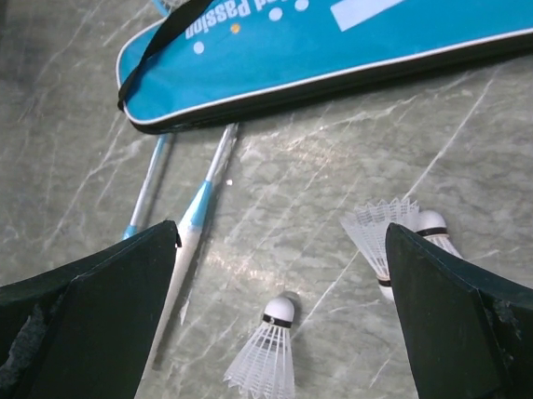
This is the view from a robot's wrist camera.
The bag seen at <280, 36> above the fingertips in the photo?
yes
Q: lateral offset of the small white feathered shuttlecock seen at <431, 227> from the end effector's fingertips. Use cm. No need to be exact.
right by 11 cm
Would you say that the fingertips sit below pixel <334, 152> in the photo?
yes
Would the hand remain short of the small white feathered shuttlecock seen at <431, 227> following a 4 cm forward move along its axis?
yes
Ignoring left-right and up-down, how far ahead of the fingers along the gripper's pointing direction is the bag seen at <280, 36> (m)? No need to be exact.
0.22 m
